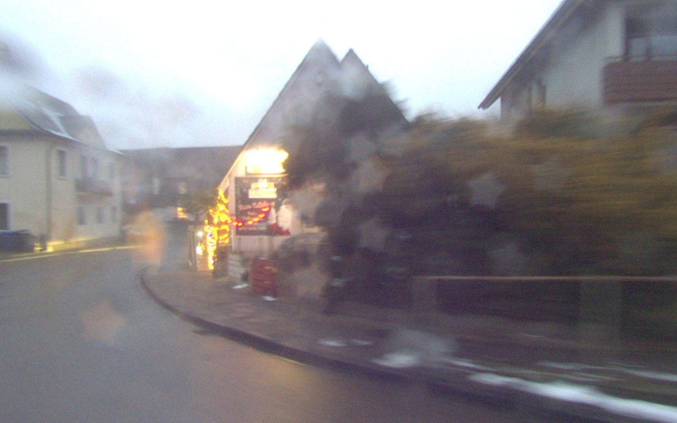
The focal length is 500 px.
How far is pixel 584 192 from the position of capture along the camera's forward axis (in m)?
5.55

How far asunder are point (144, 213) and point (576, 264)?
4564 cm

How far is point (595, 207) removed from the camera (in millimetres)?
5498

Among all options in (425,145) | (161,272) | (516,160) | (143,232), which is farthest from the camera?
(143,232)

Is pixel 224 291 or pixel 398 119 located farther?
pixel 224 291

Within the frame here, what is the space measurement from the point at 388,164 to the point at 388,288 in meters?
1.99

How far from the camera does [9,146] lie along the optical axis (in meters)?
29.2

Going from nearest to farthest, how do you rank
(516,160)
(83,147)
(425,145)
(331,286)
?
(516,160)
(425,145)
(331,286)
(83,147)

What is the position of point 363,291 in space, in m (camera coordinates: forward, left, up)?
(8.47, -0.42, -1.31)

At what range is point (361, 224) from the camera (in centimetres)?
774

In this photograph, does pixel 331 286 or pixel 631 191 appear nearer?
pixel 631 191

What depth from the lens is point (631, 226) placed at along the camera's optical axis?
538 centimetres

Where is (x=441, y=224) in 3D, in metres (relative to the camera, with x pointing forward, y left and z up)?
(7.05, -1.44, -0.18)

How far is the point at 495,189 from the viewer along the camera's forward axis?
6.18 meters

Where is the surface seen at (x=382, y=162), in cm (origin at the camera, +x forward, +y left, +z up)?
(736, -65, 70)

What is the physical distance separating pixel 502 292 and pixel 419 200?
5.37 feet

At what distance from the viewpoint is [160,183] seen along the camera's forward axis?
55.8 metres

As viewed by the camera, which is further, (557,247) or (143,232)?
(143,232)

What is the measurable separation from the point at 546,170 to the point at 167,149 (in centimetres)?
5994

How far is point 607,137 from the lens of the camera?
5.60 metres

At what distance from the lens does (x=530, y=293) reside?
637cm

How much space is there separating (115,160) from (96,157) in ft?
12.0

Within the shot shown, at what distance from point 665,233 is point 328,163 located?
14.5ft
